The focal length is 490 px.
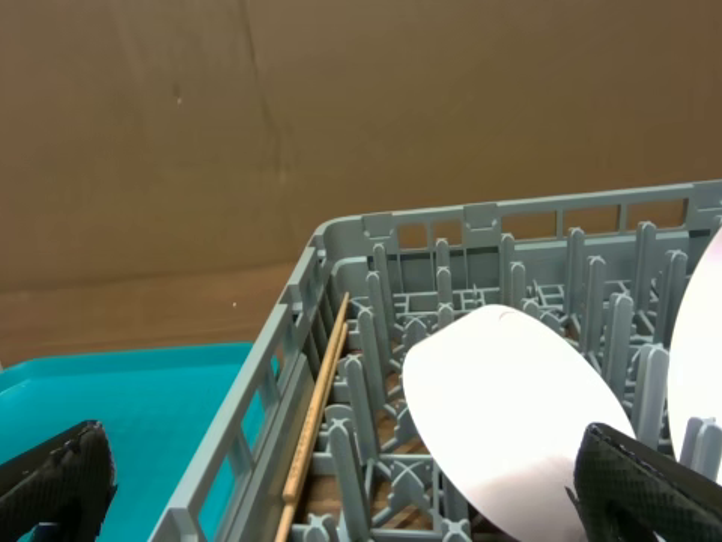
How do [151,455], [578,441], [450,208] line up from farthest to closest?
[450,208] > [151,455] > [578,441]

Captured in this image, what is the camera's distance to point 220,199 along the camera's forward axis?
61.1cm

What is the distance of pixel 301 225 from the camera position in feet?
2.029

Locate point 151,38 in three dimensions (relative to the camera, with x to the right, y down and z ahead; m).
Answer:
(-0.234, -0.259, 0.529)

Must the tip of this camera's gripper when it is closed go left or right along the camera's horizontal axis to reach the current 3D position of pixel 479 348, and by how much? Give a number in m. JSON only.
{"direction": "right", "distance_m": 0.060}

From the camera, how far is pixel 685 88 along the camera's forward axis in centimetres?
51.7

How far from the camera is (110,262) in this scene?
665mm

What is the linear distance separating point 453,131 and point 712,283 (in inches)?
13.58

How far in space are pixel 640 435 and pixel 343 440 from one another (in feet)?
0.523

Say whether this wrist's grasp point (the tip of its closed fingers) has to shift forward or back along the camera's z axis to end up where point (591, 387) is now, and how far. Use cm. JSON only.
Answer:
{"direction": "forward", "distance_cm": 12.9}

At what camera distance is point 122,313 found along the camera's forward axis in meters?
0.581

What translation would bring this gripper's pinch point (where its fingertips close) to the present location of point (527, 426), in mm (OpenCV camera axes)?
(71, 29, 105)

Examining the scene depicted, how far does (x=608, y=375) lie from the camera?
0.324 m

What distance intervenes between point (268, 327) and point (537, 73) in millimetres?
409

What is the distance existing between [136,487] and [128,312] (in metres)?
0.302

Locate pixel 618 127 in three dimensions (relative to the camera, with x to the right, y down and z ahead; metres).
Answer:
(0.280, -0.157, 0.539)

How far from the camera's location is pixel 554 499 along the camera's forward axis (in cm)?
19.2

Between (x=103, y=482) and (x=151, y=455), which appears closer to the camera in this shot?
(x=103, y=482)

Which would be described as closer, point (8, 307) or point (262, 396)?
point (262, 396)

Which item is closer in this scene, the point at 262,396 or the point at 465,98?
the point at 262,396

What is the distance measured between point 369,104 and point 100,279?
449mm

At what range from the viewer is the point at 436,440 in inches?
8.06

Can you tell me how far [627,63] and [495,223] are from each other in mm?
242

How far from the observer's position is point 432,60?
52.2 cm

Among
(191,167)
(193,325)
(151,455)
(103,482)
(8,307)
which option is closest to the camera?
(103,482)

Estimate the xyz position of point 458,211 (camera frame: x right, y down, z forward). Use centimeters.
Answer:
(8.7, -5.4, 44.3)

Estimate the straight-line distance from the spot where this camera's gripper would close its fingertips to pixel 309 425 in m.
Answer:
0.234
